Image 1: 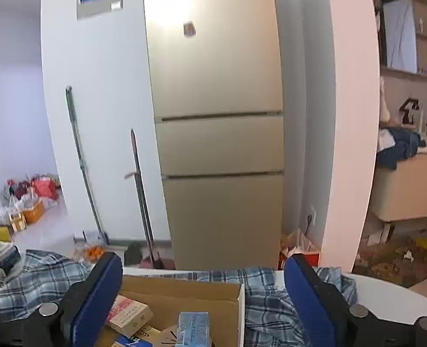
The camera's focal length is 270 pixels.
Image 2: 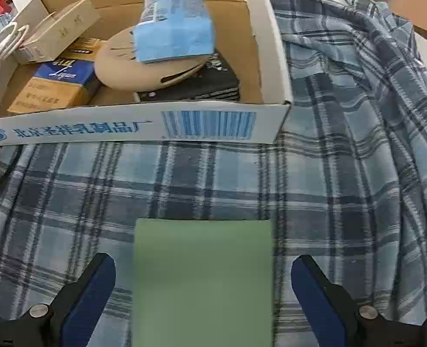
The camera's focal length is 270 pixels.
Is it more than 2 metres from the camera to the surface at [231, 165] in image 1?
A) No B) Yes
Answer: A)
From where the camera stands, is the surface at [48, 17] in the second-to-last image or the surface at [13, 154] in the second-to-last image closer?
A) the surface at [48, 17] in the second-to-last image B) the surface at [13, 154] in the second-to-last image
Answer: A)
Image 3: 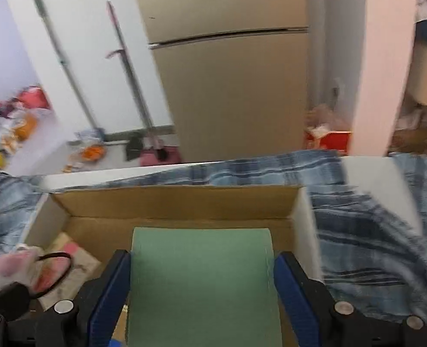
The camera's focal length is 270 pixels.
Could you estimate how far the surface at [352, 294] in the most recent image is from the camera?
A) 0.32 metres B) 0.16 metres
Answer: B)
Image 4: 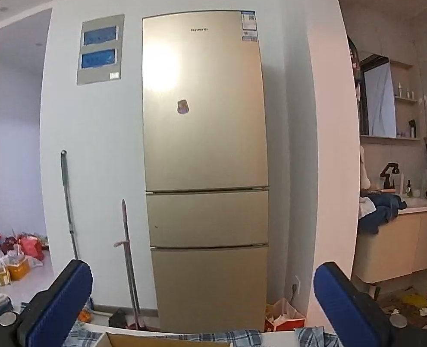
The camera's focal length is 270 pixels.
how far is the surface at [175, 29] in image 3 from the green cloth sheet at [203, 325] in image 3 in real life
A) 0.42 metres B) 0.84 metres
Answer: B)
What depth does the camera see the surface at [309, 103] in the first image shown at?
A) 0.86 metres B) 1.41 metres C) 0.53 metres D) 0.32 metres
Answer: B)
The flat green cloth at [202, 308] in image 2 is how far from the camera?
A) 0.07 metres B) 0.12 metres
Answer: B)
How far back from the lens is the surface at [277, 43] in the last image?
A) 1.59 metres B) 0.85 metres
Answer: A)
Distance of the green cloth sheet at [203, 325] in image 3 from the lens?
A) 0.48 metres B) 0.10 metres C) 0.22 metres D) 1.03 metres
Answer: B)
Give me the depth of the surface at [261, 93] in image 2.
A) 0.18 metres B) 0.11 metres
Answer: A)
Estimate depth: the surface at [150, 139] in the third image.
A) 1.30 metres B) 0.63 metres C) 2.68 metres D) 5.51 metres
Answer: A)
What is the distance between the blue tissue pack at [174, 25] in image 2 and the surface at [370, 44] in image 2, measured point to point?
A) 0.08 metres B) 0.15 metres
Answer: B)
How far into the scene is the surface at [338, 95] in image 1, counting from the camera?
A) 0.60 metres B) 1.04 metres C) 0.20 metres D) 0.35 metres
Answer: B)
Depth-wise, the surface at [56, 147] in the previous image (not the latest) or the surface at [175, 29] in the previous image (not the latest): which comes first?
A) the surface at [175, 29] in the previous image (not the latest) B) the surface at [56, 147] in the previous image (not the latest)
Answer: A)
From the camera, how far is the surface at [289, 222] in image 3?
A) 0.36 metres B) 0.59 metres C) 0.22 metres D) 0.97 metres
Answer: C)
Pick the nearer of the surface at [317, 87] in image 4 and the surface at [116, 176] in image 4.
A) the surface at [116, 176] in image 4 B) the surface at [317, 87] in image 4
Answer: B)
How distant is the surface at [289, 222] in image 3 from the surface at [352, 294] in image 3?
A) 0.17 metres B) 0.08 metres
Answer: B)
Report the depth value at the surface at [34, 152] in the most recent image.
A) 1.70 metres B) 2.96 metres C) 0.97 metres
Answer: B)
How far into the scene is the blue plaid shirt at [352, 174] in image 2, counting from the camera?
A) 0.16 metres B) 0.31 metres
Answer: A)
